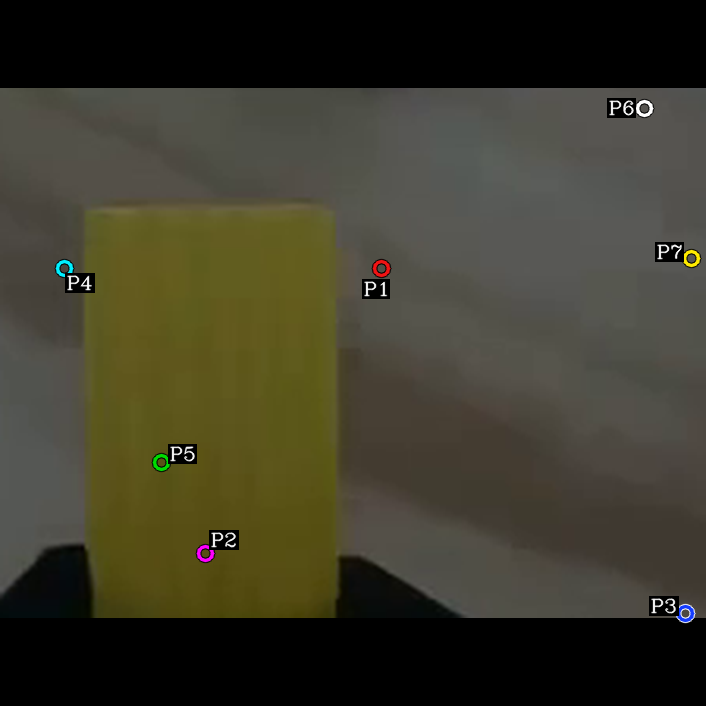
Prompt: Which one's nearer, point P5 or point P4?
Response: point P5

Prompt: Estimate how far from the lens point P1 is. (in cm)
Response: 23.6 cm

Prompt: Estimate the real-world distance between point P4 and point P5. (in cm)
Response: 13.9 cm

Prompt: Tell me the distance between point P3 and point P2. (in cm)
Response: 17.8 cm

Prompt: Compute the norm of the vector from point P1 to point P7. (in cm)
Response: 7.0 cm

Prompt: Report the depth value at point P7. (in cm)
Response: 25.3 cm

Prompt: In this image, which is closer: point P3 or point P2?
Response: point P2

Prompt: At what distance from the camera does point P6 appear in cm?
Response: 25.4 cm

